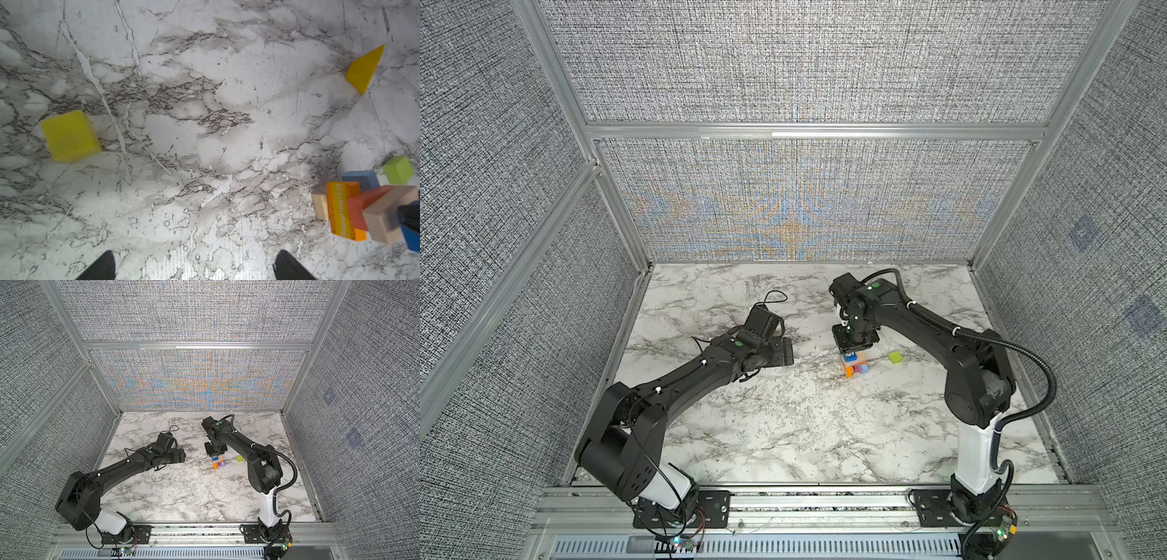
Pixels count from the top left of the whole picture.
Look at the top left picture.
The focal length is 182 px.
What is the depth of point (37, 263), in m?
0.15
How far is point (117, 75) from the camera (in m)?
0.18
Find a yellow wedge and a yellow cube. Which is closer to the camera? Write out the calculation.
Yellow wedge: pixel (364, 69), depth ≈ 24.4 cm
Yellow cube: pixel (71, 135), depth ≈ 14.1 cm
Comparison: 14.1 < 24.4
Answer: yellow cube
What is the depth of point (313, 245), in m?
0.23
